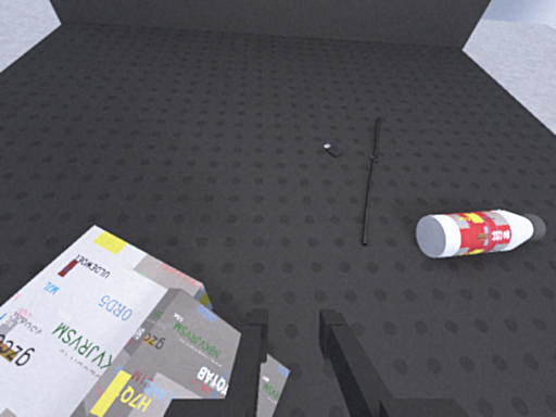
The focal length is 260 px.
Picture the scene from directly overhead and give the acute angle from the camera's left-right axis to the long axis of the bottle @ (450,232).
8 deg.
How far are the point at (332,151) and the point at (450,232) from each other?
17.8 cm.
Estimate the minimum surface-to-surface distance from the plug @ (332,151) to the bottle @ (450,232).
13.7 cm.
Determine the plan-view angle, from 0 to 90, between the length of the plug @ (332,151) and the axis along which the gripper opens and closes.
52 deg.
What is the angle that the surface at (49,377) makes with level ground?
0 deg.
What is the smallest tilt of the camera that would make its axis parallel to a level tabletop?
53 deg.
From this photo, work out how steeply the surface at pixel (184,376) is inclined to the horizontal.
41 deg.
